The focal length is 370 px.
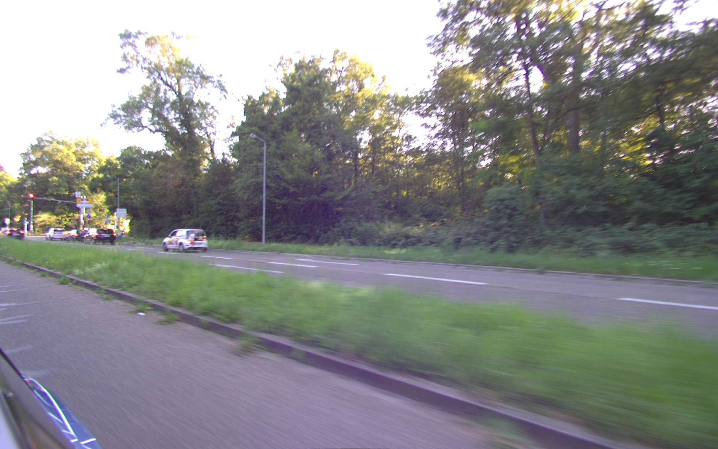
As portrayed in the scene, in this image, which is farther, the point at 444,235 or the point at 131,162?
the point at 131,162

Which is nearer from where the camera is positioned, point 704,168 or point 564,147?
point 704,168

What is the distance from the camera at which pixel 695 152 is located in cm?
1580

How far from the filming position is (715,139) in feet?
49.7

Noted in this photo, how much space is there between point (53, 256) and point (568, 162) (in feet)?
77.7

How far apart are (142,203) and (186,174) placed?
7.69 metres

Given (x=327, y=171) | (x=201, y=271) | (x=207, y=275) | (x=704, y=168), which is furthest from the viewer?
(x=327, y=171)

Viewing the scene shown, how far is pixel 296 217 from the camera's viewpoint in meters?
29.5

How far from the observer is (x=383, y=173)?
146ft

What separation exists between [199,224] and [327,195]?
18129 mm

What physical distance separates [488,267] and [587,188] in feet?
29.3

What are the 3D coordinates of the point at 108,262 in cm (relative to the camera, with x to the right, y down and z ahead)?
(-682, 105, 1038)

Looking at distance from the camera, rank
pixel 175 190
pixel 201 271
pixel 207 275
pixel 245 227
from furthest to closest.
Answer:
pixel 175 190 → pixel 245 227 → pixel 201 271 → pixel 207 275

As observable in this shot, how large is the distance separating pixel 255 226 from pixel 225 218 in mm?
3947

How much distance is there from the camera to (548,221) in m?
22.3

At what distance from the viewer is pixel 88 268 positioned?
38.2 ft

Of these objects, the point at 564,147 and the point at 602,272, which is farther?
the point at 564,147

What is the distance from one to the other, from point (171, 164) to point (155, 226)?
7645mm

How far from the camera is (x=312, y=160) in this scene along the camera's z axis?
25.5 m

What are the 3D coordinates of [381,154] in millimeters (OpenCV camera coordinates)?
(2865, -6842, 38350)

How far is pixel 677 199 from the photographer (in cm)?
1580

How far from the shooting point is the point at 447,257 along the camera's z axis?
1555cm

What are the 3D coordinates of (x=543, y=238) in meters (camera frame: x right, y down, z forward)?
(8.85, 0.68, 17.38)
